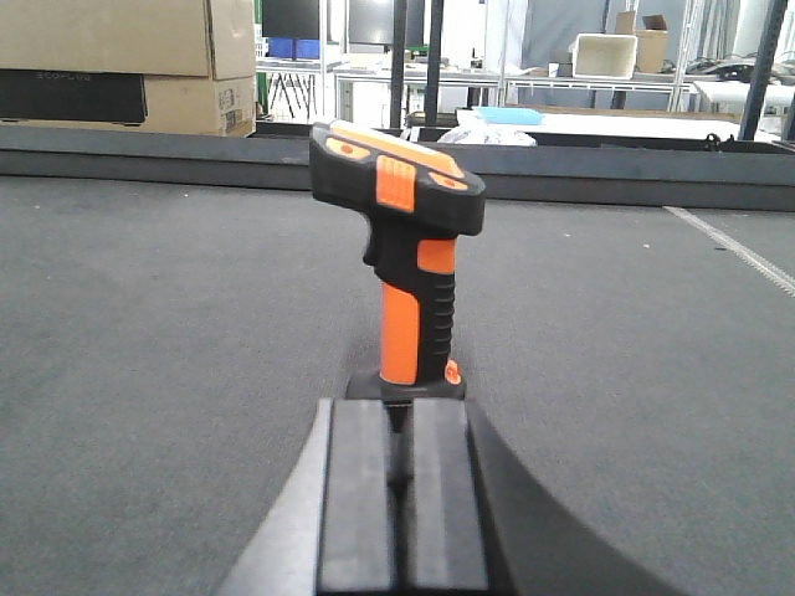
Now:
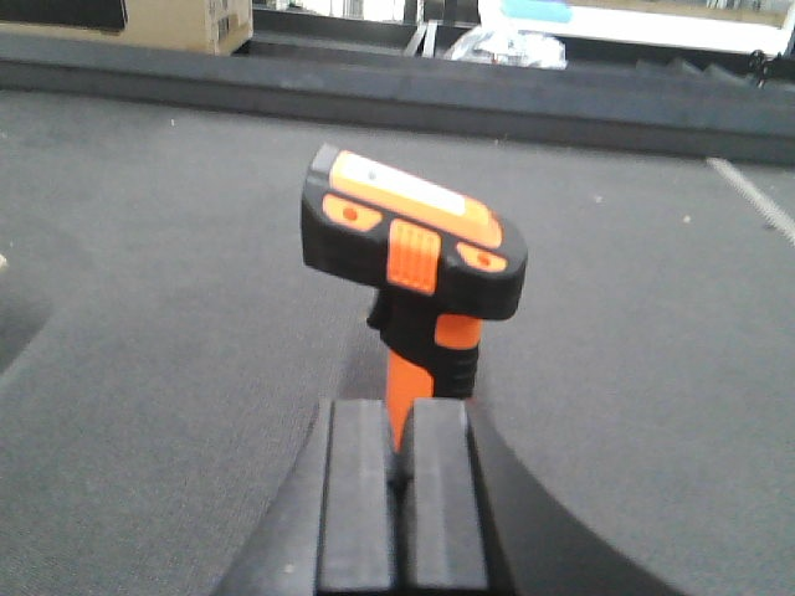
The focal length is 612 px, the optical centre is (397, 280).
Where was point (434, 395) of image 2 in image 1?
[420, 323]
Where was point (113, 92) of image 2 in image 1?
[133, 175]
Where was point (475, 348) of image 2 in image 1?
[451, 275]
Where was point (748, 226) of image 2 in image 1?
[701, 249]
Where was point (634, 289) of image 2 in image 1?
[600, 293]
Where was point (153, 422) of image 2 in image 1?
[180, 388]
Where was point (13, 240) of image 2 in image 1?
[49, 275]
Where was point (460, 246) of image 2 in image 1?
[431, 173]
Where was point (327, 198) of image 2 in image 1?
[329, 139]
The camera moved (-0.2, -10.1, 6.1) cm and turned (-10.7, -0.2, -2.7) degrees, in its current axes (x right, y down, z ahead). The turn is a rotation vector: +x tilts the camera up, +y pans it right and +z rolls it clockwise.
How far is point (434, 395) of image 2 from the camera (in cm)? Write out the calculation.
In image 1: (420, 323)
Lens distortion: small
With the camera's turn undone = (420, 323) rotated by (10.7, 0.2, 2.7) degrees = (423, 209)
Shift in y = 209 - 395 = -186 px
Pixels from centre = 209 - 280 = -71 px
Depth = (focal length * move down - pixels from centre * move ahead) / shift = (612 * (-10.1) - (-71) * 6.1) / (-186) = (-6181.2 - (-433.1)) / (-186) = -5748.1 / (-186) = 30.9 cm
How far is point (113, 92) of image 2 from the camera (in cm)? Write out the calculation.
In image 1: (133, 175)
Lens distortion: small
With the camera's turn undone = (133, 175) rotated by (10.7, 0.2, 2.7) degrees = (130, 39)
Shift in y = 39 - 92 = -53 px
Pixels from centre = 39 - 280 = -241 px
Depth = (focal length * move down - pixels from centre * move ahead) / shift = (612 * (-10.1) - (-241) * 6.1) / (-53) = (-6181.2 - (-1470.1)) / (-53) = -4711.1 / (-53) = 88.9 cm
